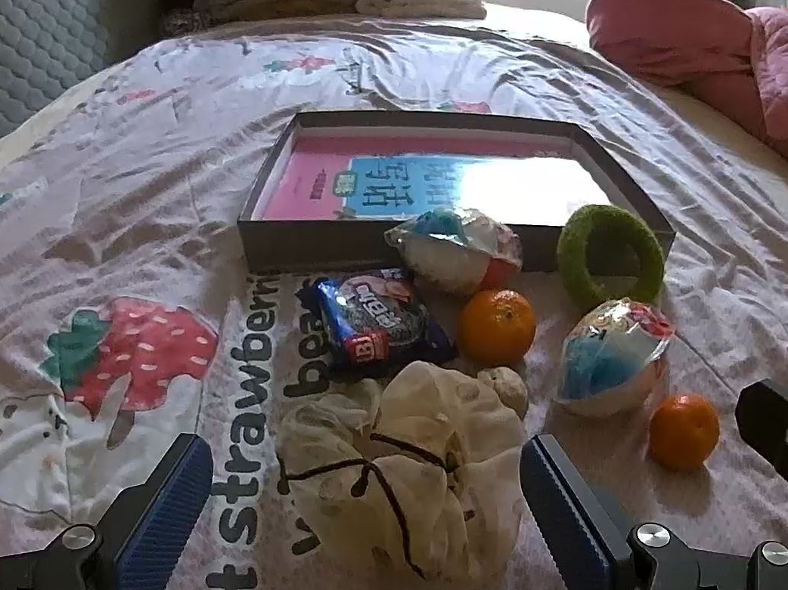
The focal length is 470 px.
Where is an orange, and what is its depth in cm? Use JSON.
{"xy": [497, 324], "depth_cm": 22.1}
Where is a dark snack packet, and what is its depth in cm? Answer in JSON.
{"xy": [380, 327], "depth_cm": 22.3}
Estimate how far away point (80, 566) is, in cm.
6.0
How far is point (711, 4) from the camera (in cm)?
60.6
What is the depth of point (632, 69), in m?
0.76
